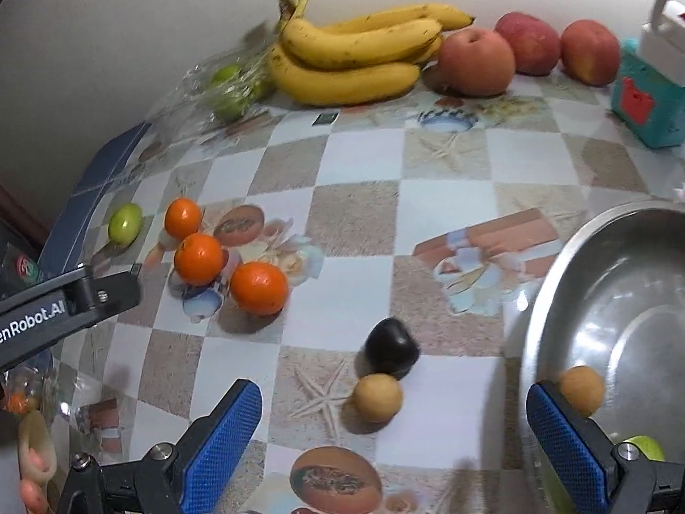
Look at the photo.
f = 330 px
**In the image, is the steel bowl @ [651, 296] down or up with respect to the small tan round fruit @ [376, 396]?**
up

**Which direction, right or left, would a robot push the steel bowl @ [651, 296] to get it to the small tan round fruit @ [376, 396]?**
left

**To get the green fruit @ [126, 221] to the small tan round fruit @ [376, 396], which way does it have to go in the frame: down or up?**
down

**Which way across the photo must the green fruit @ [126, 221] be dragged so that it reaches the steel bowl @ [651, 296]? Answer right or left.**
right

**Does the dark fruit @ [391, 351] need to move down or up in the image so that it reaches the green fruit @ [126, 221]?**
up

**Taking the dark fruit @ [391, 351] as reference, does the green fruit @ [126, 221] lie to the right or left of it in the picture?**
left

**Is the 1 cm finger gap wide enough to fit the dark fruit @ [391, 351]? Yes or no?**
no

